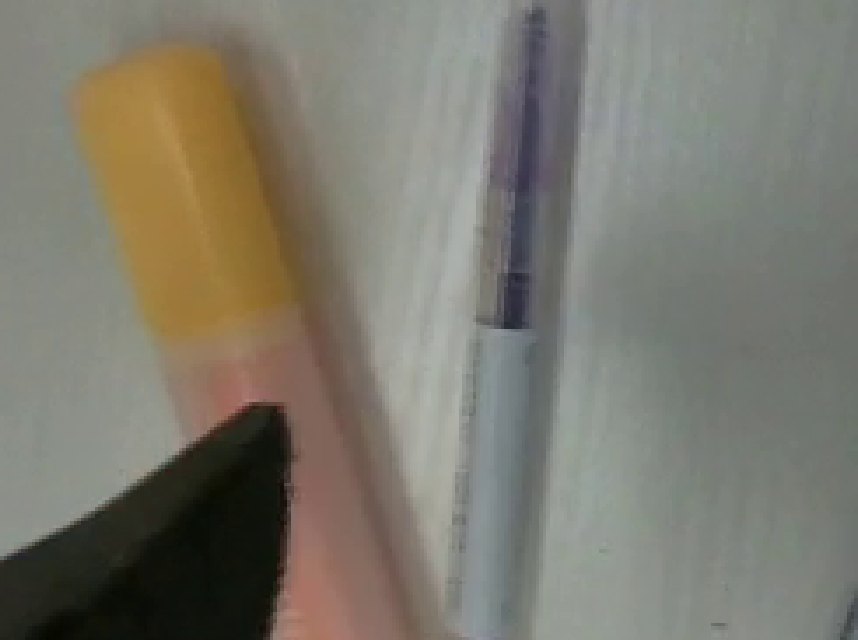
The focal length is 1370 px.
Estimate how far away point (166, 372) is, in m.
0.206
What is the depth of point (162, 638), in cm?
10.4
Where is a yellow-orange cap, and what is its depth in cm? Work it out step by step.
Location: (159, 113)
Edge pixels: (134, 54), (230, 324)
Apparent span = √((230 − 134)² + (324 − 54)²) = 287 px
True span ≈ 4.2 cm
Depth = focal length × true span / apparent span = 1370 × 4.2 / 287 = 20.0 cm
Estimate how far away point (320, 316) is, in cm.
21.2
